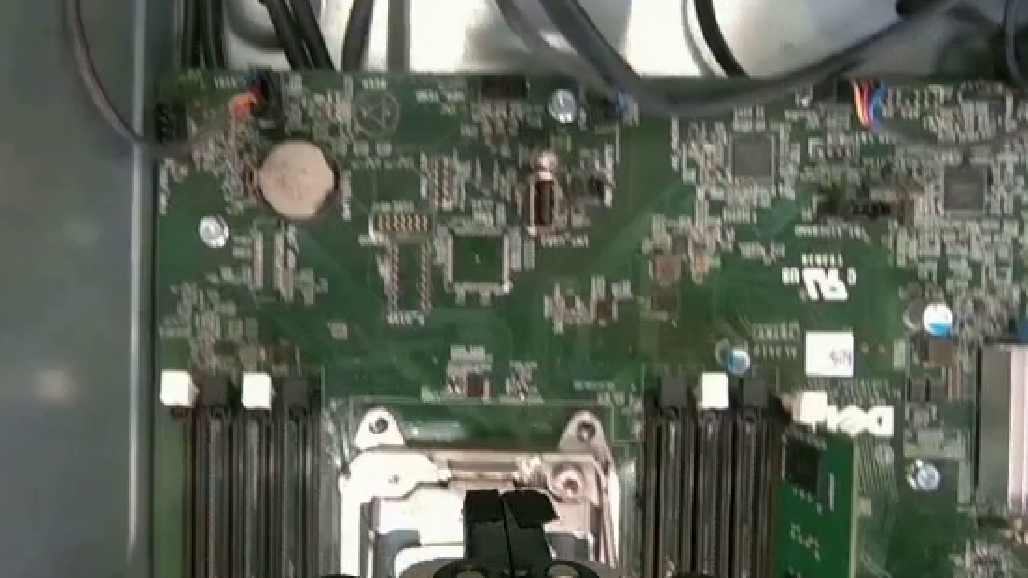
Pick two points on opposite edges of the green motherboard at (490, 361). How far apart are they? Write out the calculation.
Actual size ≈ 22.7 cm
Opposite edges: (157, 356), (1019, 371)
Apparent size = √((1019 − 157)² + (371 − 356)²) = 862 px
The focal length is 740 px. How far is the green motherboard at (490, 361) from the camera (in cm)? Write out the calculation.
Depth = focal length × actual size ÷ apparent size = 740 × 22.7 ÷ 862 = 19.5 cm
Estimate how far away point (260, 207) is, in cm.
20.2
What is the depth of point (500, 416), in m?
0.201
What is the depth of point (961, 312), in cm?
20.0
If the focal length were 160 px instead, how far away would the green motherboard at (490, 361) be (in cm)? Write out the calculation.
Depth = focal length × actual size ÷ apparent size = 160 × 22.7 ÷ 862 = 4.2 cm
